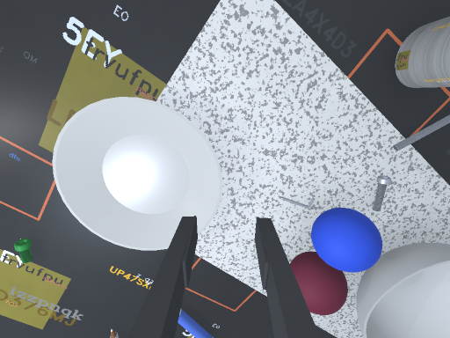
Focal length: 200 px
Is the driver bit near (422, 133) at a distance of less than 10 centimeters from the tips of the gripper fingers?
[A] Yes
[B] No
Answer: [B]
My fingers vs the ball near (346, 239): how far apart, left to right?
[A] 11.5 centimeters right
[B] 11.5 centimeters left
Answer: [A]
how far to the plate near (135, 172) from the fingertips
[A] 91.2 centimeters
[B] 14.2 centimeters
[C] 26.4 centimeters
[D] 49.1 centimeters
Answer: [B]
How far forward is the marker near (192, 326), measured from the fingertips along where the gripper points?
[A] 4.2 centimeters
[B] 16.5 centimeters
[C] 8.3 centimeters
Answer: [C]
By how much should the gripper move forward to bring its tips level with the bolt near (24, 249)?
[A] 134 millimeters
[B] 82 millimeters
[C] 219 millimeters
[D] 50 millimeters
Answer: [B]
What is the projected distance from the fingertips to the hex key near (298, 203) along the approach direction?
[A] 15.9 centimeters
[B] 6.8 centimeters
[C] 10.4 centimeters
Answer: [C]
